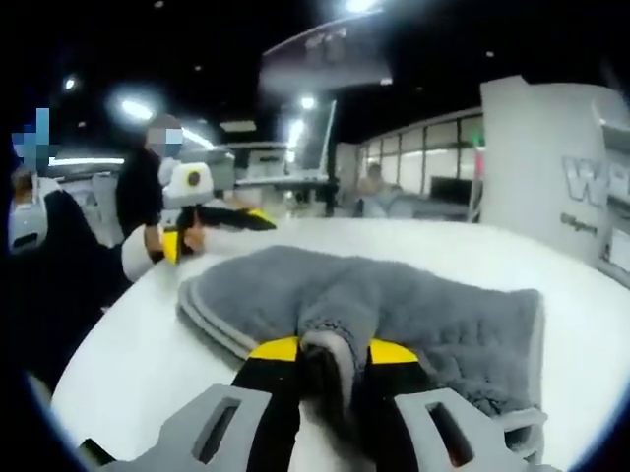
Estimate how far from the lens point column 199, row 389 is.
Answer: Looks like 87 mm.
Estimate how far from the lens point column 317, row 370 is.
Answer: Looks like 86 mm.
Estimate how far from the lens point column 201, row 383 is.
Answer: Looks like 92 mm.
Estimate how far from the lens point column 433, row 265 is.
Answer: Looks like 306 mm.
Estimate how far from the lens point column 324, row 239 is.
Answer: Looks like 441 mm.
